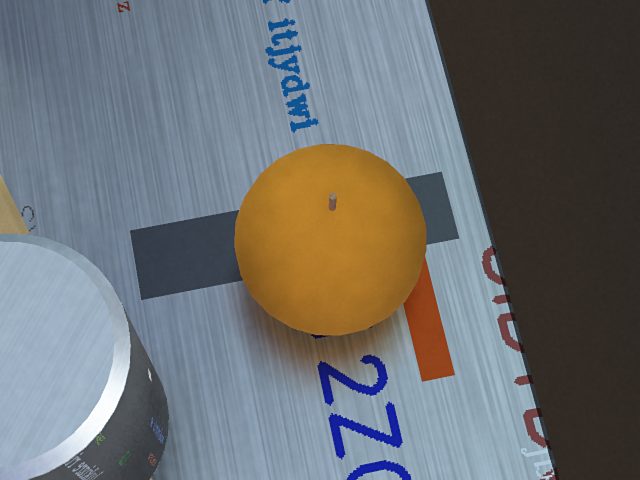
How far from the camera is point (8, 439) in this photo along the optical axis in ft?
1.075

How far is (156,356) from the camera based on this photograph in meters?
0.449

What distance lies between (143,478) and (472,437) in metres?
0.121

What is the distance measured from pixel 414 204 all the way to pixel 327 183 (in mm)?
34

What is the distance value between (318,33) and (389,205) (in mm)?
120

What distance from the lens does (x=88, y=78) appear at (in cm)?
48.9

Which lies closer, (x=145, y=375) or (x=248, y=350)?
(x=145, y=375)

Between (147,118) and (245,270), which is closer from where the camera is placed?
(245,270)

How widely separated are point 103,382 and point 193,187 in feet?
0.501

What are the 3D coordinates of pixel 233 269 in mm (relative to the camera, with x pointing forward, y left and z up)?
(462, 34, -11)

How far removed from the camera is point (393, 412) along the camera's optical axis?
44.3 cm

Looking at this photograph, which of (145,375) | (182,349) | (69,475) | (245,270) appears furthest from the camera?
(182,349)

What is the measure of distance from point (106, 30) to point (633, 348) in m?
0.427

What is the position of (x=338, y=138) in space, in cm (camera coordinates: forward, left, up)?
(48.1, -0.7, 4.1)

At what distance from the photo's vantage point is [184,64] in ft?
1.614

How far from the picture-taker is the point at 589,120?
2.516 feet

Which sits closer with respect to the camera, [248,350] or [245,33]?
[248,350]

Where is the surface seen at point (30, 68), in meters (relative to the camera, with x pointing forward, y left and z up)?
(0.491, 0.120, 0.071)

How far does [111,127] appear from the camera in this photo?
482 mm

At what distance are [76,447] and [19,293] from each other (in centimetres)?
4.8

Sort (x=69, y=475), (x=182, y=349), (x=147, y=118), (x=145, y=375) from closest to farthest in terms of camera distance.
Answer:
(x=69, y=475) < (x=145, y=375) < (x=182, y=349) < (x=147, y=118)

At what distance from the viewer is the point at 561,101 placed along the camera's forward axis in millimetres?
818

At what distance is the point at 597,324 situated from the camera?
83.4 cm
